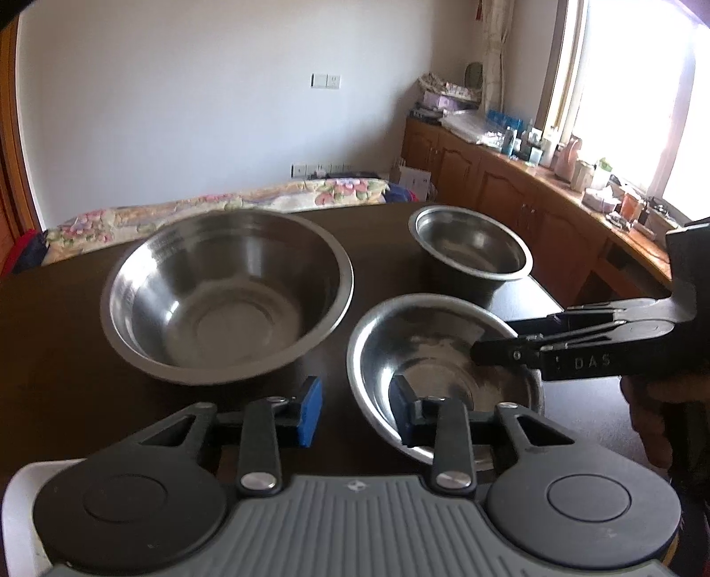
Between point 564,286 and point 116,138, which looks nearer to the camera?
point 564,286

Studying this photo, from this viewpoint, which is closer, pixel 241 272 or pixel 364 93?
pixel 241 272

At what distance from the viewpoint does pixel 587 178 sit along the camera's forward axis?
1.083 meters

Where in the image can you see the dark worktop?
[52,336]

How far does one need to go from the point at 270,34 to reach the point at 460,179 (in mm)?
1318

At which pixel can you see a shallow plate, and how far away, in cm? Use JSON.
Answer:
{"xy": [426, 349], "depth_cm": 22.0}

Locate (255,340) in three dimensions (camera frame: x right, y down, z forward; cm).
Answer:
(-7.6, 2.3, 23.2)

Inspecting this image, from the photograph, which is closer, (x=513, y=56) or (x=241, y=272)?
(x=241, y=272)

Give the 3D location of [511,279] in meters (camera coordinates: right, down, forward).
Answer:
(0.132, -0.026, 0.264)

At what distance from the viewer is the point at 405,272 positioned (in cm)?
31.0

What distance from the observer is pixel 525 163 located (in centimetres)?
130.2

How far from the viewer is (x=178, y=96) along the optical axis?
1.301m

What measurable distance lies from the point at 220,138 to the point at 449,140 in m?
1.276

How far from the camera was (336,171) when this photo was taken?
196.1cm

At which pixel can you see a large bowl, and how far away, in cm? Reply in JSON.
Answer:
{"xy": [227, 296], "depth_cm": 25.8}

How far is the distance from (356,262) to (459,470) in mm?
261

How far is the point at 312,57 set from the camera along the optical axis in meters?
1.419

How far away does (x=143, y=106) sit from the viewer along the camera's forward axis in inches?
48.83

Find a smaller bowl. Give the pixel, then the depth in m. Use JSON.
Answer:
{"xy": [473, 242], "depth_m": 0.348}

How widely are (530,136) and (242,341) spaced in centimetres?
174.4

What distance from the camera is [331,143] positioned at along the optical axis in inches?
72.02
